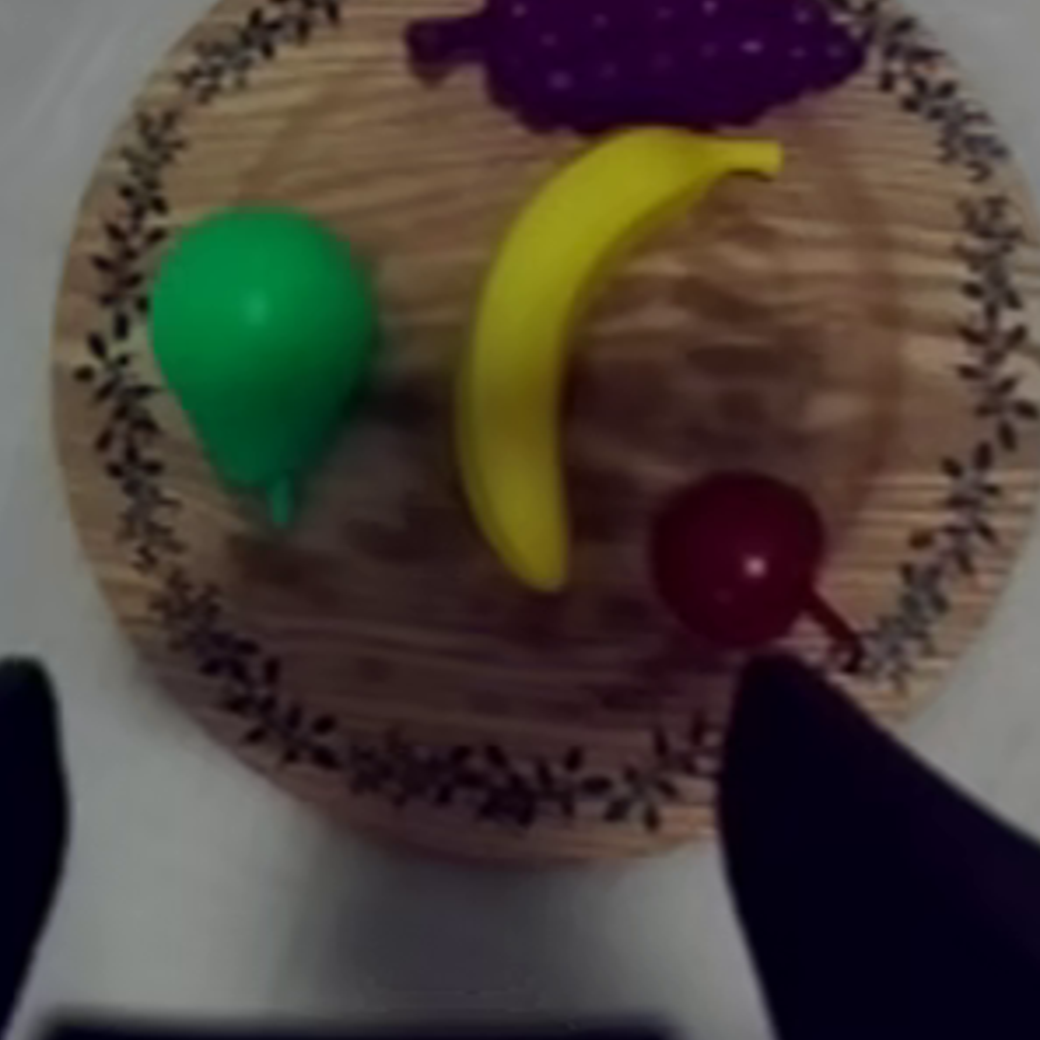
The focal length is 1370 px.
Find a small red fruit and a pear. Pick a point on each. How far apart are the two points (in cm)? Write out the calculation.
Small red fruit: pixel (744, 548), depth: about 34.9 cm
Pear: pixel (257, 337), depth: about 36.2 cm
Offset across the image: about 13.9 cm
Depth offset = 36.2 - 34.9 = 1.3 cm
Straight-line distance = sqrt(offset across the image^2 + depth offset^2) = sqrt(13.9^2 + 1.3^2) = 14.0 cm
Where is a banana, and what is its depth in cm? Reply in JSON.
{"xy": [555, 320], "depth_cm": 37.0}
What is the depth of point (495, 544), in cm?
38.2
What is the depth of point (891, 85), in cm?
39.2
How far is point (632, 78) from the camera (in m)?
0.368
